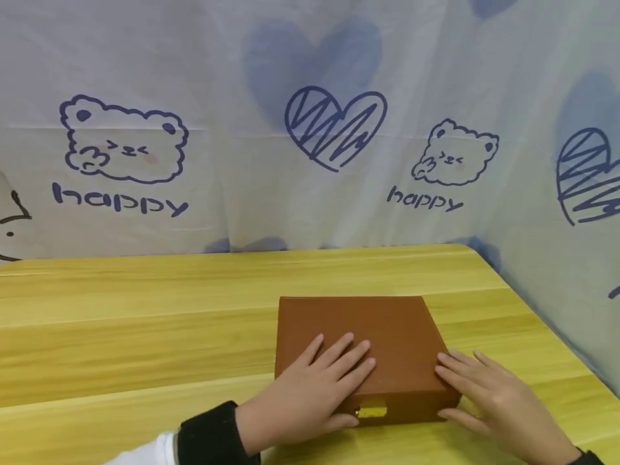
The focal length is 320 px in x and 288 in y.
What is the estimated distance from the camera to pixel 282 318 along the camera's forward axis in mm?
467

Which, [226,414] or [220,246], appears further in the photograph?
[220,246]

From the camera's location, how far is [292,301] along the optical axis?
49.5 cm

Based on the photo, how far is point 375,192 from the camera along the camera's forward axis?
26.87 inches

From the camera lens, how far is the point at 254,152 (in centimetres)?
59.2

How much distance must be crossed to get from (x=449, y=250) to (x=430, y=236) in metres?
0.06

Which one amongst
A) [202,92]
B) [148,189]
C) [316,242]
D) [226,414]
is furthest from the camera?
[316,242]

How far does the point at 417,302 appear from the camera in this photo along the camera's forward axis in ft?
1.62

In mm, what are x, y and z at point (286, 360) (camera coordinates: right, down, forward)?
(-28, 173, 402)

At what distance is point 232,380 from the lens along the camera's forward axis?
441 mm

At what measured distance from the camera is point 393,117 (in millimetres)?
586

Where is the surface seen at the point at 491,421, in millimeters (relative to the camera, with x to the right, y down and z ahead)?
(187, 216, 317)

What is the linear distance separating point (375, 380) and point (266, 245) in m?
0.43

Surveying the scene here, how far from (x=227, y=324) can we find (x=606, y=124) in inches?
27.36

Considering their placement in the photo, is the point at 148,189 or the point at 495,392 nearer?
the point at 495,392

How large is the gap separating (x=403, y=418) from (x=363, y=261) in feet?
1.19

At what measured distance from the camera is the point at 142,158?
1.904ft

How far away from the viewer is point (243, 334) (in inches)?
20.45

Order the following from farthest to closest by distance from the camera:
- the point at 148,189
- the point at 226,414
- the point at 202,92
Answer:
1. the point at 148,189
2. the point at 202,92
3. the point at 226,414

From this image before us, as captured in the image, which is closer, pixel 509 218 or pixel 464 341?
pixel 464 341

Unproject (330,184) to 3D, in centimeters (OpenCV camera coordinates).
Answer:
(4.2, -10.8, 65.7)

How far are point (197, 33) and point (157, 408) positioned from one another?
0.54 m

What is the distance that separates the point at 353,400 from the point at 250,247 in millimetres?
444
